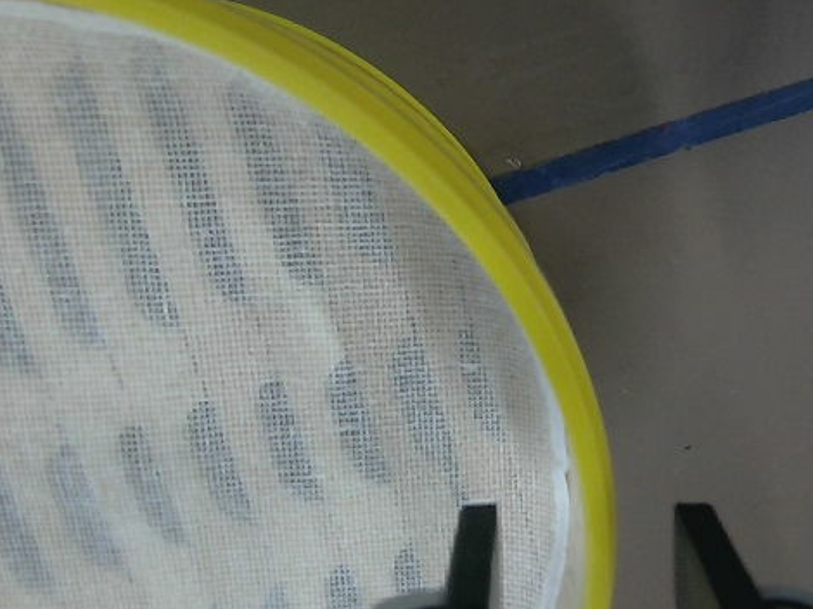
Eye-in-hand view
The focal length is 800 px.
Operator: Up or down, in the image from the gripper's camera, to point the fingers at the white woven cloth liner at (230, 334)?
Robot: Up, in its own frame.
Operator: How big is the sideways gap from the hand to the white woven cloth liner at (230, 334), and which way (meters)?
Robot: Probably 0.074 meters to the left.
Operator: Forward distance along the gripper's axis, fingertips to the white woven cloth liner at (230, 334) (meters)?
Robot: About 0.015 meters, forward only.
